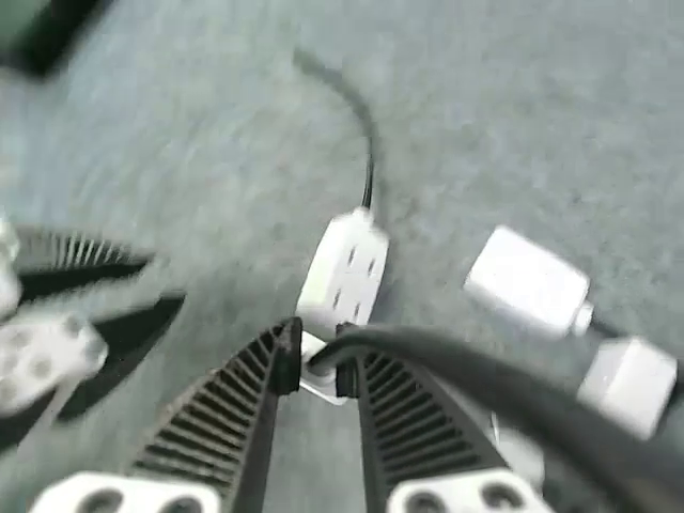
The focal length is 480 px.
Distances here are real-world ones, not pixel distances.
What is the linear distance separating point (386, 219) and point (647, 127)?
0.516ft

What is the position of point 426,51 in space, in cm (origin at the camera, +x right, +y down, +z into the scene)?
(4.5, -12.5, 29.5)

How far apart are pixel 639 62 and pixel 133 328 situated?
0.309m

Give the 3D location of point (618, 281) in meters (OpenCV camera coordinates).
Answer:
(0.131, 0.012, 0.240)

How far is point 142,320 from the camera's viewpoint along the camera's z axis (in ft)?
0.590

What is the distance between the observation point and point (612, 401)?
0.192m

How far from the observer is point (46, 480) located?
0.705ft

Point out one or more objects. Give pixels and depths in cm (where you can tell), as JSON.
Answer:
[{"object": "white outlet socket", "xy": [344, 268], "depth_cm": 22.0}, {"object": "small white two-prong plug", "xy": [322, 382]}, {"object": "thick black cable", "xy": [481, 374]}]

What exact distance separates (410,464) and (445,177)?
7.92 inches

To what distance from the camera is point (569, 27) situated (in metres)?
0.298

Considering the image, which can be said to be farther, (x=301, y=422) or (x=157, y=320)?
(x=301, y=422)

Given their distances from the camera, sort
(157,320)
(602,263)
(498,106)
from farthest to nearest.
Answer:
(498,106) > (602,263) > (157,320)

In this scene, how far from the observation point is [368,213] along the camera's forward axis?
257 millimetres

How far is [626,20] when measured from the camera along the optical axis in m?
0.299

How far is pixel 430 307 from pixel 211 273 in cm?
11.3

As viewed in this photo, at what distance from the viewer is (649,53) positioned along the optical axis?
11.41 inches

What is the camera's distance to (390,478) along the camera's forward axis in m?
0.081

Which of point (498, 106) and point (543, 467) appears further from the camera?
point (498, 106)
